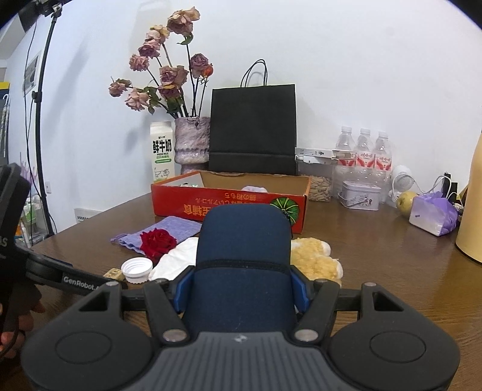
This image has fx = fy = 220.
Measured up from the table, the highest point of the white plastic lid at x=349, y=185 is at 6.4 cm.
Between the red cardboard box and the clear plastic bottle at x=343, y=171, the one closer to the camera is the red cardboard box.
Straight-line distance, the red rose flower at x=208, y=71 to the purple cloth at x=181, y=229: 39.3 cm.
